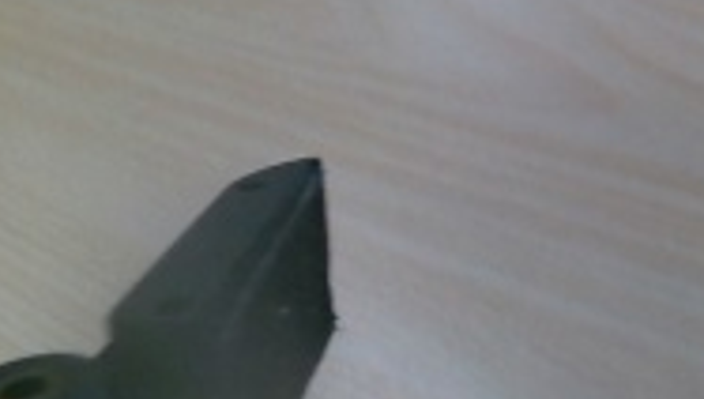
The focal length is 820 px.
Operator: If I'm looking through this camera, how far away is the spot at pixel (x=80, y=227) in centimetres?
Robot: Approx. 18.3cm.
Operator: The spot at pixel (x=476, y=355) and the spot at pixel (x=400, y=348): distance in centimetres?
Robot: Approx. 1.3cm.
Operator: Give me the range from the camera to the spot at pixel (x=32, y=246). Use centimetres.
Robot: Approx. 18.3cm.
